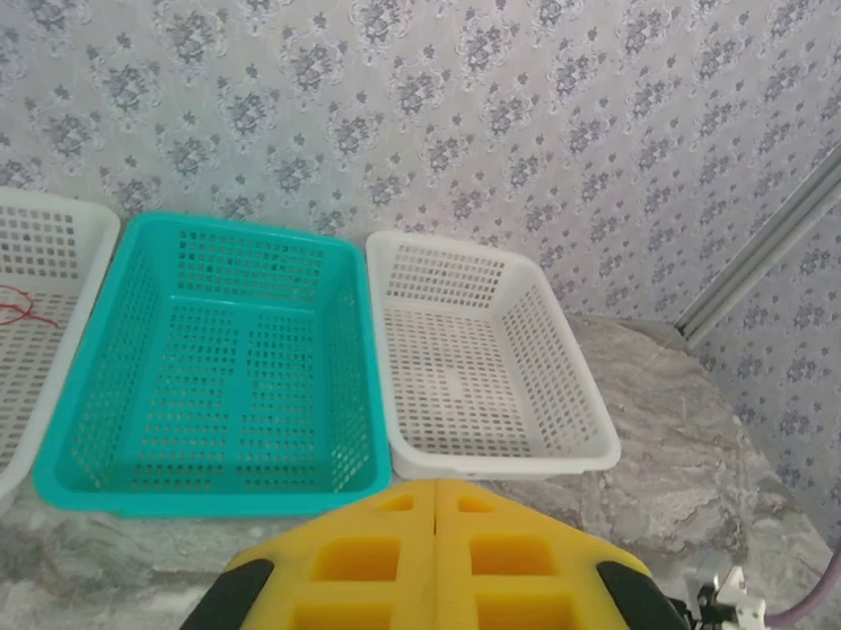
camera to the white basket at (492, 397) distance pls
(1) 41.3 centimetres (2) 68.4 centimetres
2
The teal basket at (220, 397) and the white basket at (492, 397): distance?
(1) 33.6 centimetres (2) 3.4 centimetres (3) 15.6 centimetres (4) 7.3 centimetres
1
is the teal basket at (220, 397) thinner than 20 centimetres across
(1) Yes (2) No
2
